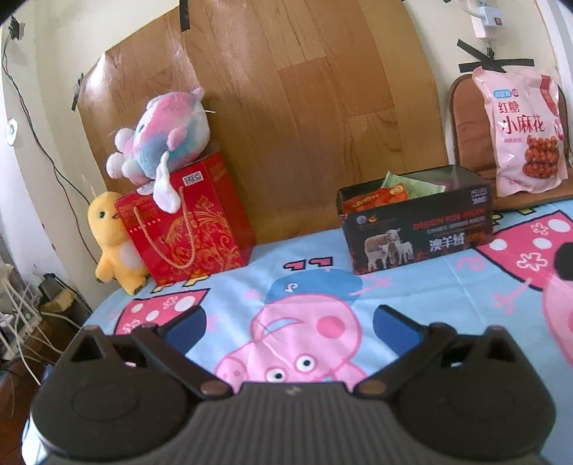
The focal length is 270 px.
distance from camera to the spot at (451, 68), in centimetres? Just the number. 34.9
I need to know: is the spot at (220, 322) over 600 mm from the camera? No.
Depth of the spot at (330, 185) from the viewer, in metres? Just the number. 0.491
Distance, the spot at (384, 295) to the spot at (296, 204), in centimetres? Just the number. 28.5
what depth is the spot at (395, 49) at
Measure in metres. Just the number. 0.336
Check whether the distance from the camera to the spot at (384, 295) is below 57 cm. Yes.
